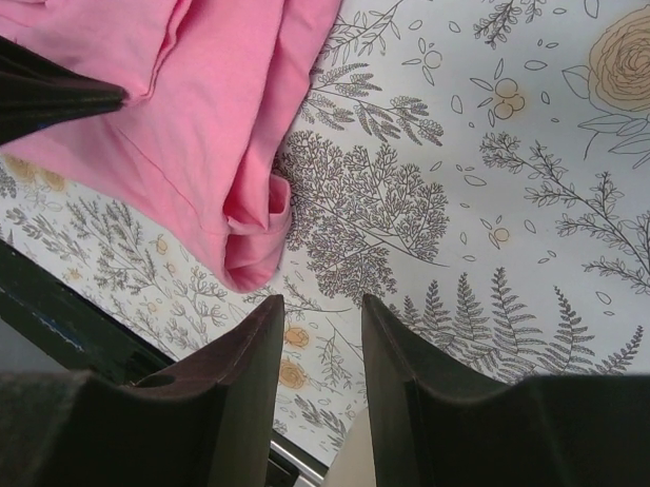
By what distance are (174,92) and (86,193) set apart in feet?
0.506

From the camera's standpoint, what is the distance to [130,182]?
0.996ft

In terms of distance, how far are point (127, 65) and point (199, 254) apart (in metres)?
0.122

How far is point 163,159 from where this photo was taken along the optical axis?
26.7cm

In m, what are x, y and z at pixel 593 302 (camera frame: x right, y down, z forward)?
(0.138, 0.030, 0.210)

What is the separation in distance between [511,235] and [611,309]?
6.2 centimetres

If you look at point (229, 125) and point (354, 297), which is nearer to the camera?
point (229, 125)

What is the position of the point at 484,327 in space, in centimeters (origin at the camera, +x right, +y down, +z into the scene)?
(9.3, 4.9, 24.0)

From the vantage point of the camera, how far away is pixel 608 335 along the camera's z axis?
0.213 metres

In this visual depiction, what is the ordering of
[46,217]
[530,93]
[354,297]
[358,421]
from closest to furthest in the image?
[530,93] → [354,297] → [358,421] → [46,217]

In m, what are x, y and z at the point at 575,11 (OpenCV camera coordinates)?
(0.103, -0.096, 0.170)

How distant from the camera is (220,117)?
8.88 inches

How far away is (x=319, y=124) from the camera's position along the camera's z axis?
0.771ft

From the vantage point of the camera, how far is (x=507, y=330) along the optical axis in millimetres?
235

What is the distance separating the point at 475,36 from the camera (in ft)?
0.616

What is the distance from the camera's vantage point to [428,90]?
0.205m

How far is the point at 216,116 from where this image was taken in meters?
0.227

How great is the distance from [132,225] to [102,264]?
6.6cm

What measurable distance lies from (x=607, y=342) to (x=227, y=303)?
0.249 m

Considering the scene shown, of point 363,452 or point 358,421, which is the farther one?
point 358,421

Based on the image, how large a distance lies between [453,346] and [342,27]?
0.191m

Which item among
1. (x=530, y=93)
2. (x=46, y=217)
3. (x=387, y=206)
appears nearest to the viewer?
(x=530, y=93)

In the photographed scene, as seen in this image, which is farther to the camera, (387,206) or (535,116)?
(387,206)
